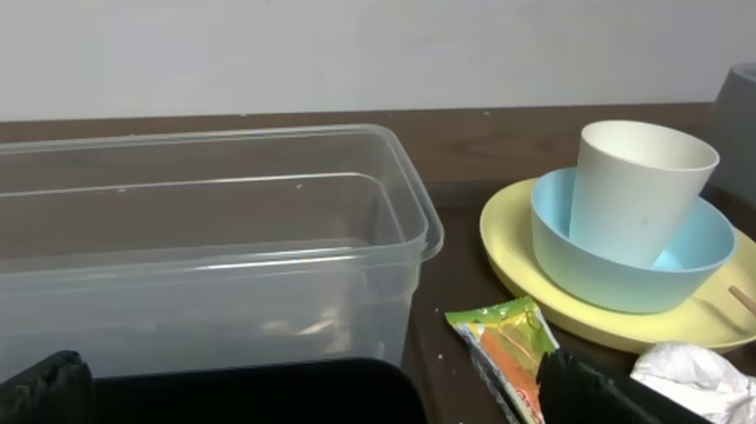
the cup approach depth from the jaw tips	20.5 cm
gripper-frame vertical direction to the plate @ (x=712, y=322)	down
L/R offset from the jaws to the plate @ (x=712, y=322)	right 23.9 cm
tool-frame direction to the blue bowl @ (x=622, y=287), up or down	down
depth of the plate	30.7 cm
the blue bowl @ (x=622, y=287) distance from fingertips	27.7 cm
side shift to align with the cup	right 19.4 cm
